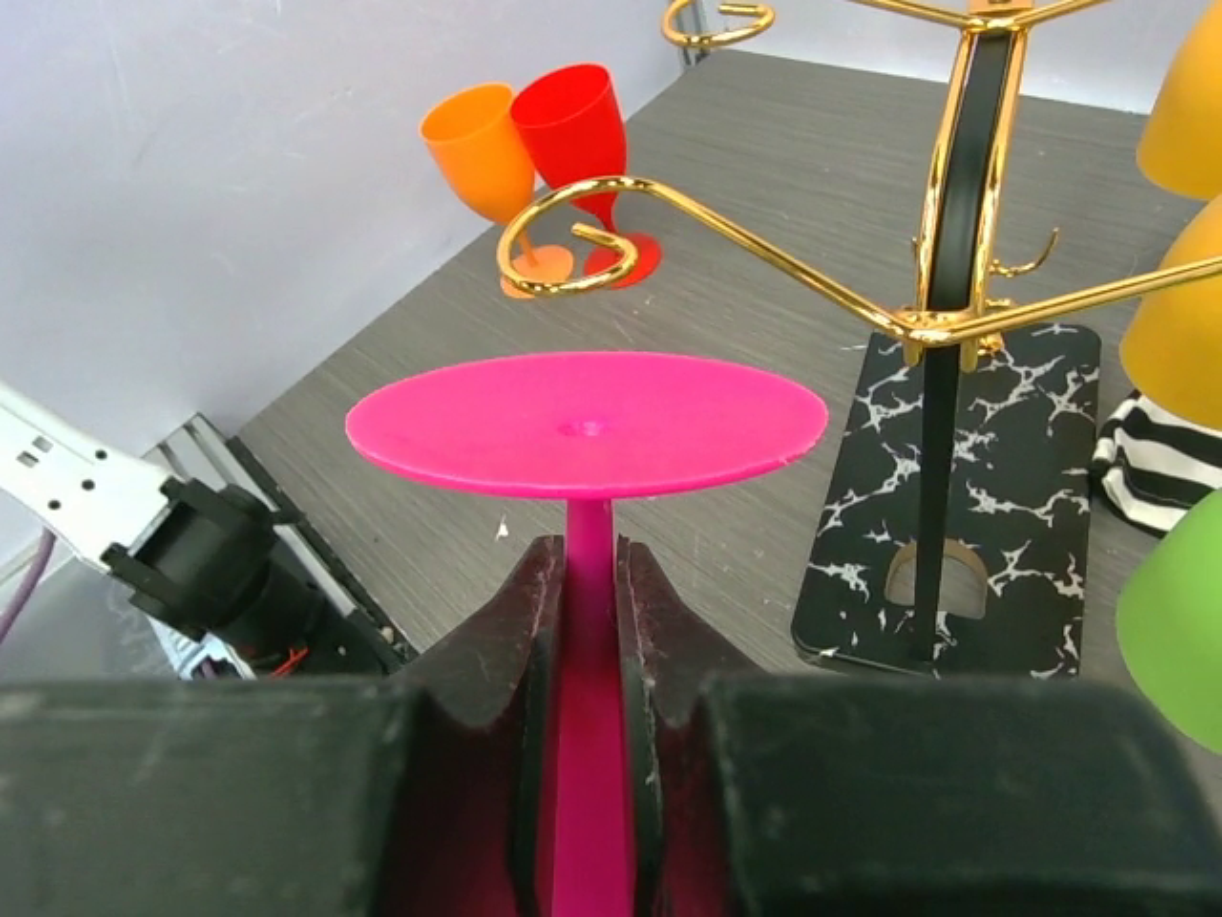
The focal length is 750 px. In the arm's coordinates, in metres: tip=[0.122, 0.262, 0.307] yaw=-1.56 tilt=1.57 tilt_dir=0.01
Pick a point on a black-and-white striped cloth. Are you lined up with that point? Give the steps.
Black-and-white striped cloth: at (1156, 463)
Where the gripper would land if lowered straight down: (589, 557)
Offset right in the image ≈ 0.242 m
Offset up in the image ≈ 0.188 m
Image right, in the arm's axes = (cos(yaw), sin(yaw)) = (cos(-1.56), sin(-1.56)) = (0.011, -1.000)
Image up, in the arm's axes = (-sin(yaw), cos(yaw)) = (1.000, 0.011)
Move = offset right × image right + offset up × image up = 0.242 × (0.011, -1.000) + 0.188 × (1.000, 0.011) = (0.191, -0.240) m
New position = tip + move = (0.122, 0.262) + (0.191, -0.240) = (0.313, 0.022) m
Distance to move = √(0.191² + (-0.240)²) = 0.307 m
Lined up (within 0.02 m)? 0.307 ≥ 0.02, so no
